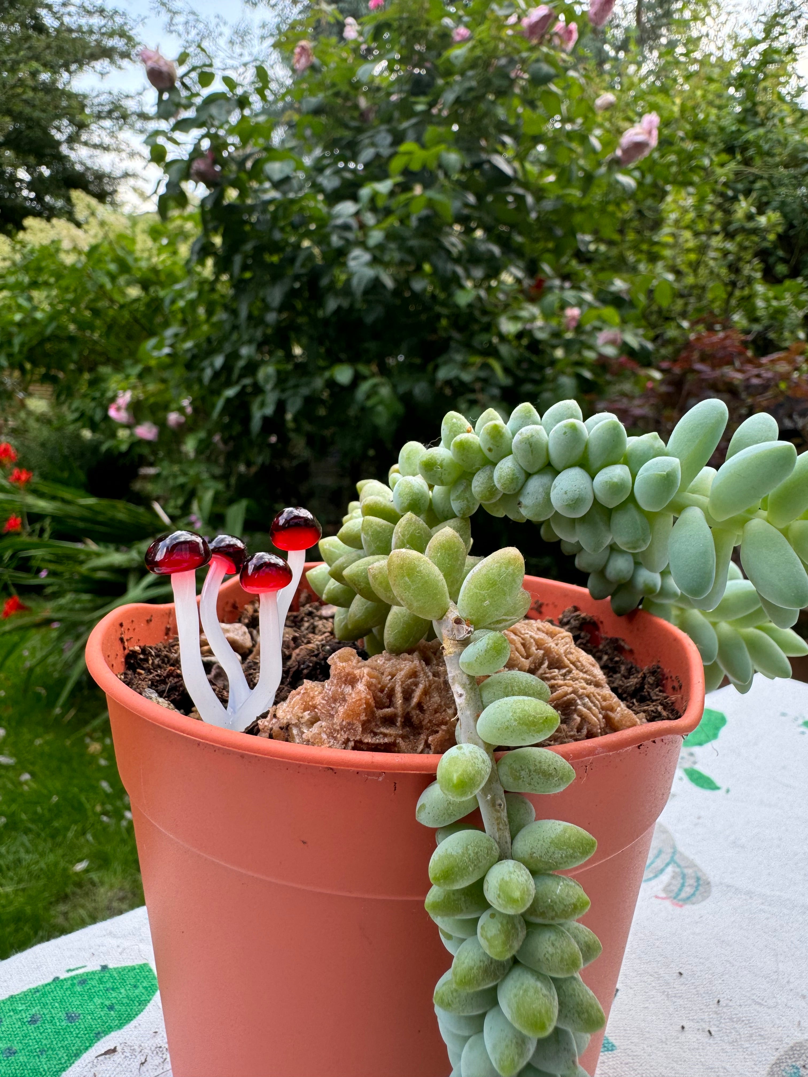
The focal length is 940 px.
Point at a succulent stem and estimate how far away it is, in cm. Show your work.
Position in the image: (469, 725)
Edges: (449, 604), (505, 858)
Size in the image = √((505 - 449)² + (858 - 604)²) = 260 px
Actual size ≈ 4.5 cm
Distance = focal length · actual size / size in the image = 940 · 4.5 / 260 = 16.3 cm
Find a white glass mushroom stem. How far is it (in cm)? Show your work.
Position in the image: (193, 650)
Edges: (178, 572), (212, 725)
Size in the image = √((212 - 178)² + (725 - 572)²) = 157 px
Actual size ≈ 3.5 cm
Distance = focal length · actual size / size in the image = 940 · 3.5 / 157 = 21.0 cm
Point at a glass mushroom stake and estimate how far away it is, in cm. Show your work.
Position in the image: (253, 582)
Edges: (214, 724), (279, 513)
Size in the image = √((279 - 214)² + (724 - 513)²) = 221 px
Actual size ≈ 5.0 cm
Distance = focal length · actual size / size in the image = 940 · 5.0 / 221 = 21.3 cm
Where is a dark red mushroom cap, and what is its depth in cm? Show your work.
Position in the image: (177, 554)
Edges: (146, 560), (208, 547)
Size in the image = √((208 - 146)² + (560 - 547)²) = 63 px
Actual size ≈ 1.3 cm
Distance = focal length · actual size / size in the image = 940 · 1.3 / 63 = 19.4 cm
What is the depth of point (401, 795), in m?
0.167
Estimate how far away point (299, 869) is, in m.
0.176
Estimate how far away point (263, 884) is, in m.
0.181
